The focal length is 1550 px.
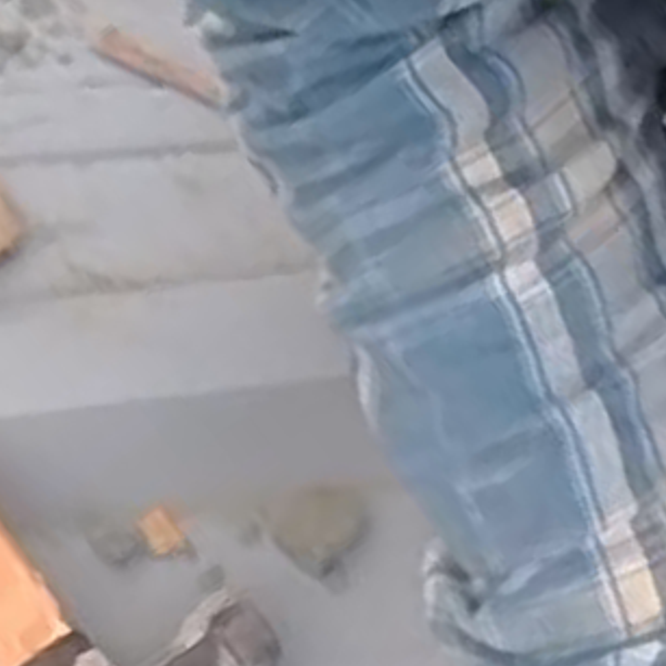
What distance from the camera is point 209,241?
1.753ft

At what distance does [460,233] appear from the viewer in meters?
0.341

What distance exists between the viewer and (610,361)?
0.340 meters

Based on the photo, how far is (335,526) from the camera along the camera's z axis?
0.496 metres

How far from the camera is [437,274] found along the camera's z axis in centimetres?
34.4

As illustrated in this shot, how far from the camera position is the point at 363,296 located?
35.1cm

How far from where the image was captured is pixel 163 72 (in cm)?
56.5

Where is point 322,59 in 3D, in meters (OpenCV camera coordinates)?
(-0.002, -0.059, 0.332)

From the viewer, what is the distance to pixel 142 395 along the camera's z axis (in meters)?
0.479

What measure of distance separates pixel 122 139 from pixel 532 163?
0.801ft

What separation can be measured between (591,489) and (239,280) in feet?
0.713

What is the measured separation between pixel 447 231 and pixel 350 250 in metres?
0.023

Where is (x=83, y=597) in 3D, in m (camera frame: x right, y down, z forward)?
(-0.077, 0.081, 0.476)

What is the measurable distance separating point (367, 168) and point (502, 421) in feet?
0.203

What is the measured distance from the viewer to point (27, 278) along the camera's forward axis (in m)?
0.513

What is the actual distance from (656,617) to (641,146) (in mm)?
103

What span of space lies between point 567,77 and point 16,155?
25.2 cm

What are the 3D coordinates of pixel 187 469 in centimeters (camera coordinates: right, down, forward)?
(-4.6, 4.3, 48.5)
